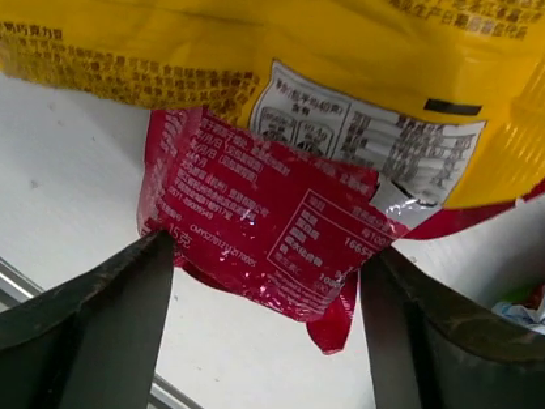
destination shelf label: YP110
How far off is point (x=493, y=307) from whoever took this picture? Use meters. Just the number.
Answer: 0.166
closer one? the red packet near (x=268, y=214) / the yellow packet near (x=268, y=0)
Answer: yellow packet
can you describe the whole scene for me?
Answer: a crinkly red packet covered in small white text sits between two dark gripper fingers. a big yellow packet with a white printed panel fills the top of the view and overlaps the red one. the surface underneath is pale, with a metallic strip at the lower left and part of a colourful item at the right edge.
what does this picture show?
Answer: a gripper's two dark fingers are around a shiny red packet with white printing, with a yellow packet beside it on a pale surface.
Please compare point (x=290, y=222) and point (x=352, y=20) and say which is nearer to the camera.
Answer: point (x=352, y=20)
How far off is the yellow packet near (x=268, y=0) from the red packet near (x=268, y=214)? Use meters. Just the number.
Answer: 0.050
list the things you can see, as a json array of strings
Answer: ["yellow packet", "red packet", "two dark gripper fingers", "pale surface", "metallic strip", "partly visible colourful item at the right edge"]
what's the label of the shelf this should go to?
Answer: YP110
